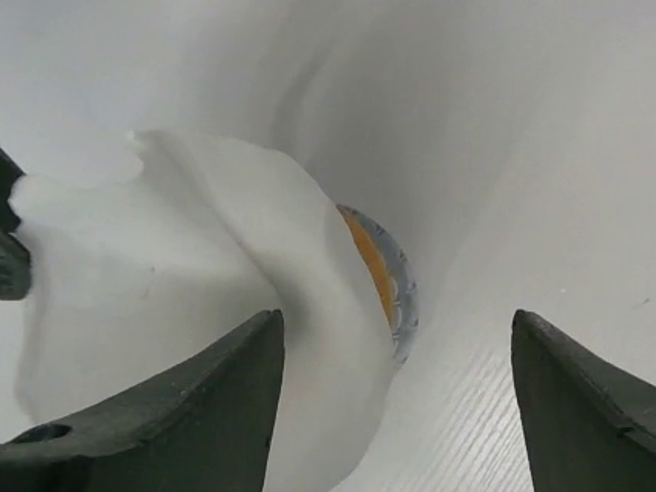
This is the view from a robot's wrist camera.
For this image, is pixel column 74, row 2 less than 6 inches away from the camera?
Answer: No.
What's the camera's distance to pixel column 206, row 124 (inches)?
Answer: 13.3 inches.
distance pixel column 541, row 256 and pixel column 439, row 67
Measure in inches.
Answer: 4.5 inches.
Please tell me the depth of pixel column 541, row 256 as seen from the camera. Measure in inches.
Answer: 12.2 inches.
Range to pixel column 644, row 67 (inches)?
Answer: 12.0 inches.
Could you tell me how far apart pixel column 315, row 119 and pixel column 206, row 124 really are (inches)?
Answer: 2.4 inches.
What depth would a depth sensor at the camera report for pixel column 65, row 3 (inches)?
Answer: 13.9 inches.
